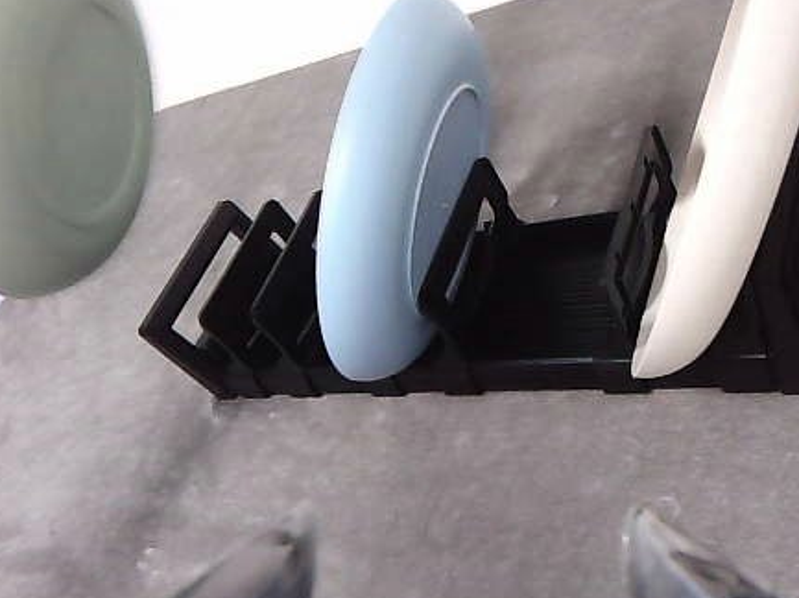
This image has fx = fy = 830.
1. How would the gripper need to translate, in its own coordinates, for its tips to touch the light blue plate at x=412, y=120 (m)?
left by 0.025, up by 0.044, forward by 0.254
